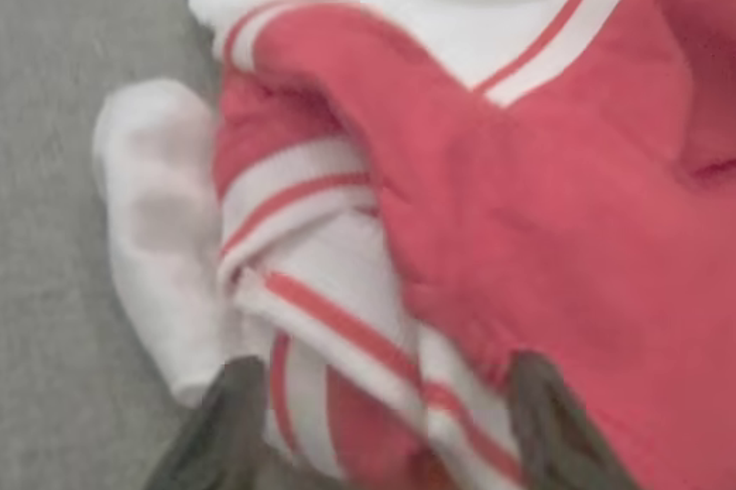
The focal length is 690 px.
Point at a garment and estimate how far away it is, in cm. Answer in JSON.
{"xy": [505, 163], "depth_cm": 11.4}
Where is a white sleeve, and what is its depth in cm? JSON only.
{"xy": [153, 127], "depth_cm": 12.7}
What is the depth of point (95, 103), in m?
0.156
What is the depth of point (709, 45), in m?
0.197
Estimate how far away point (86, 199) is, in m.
0.142
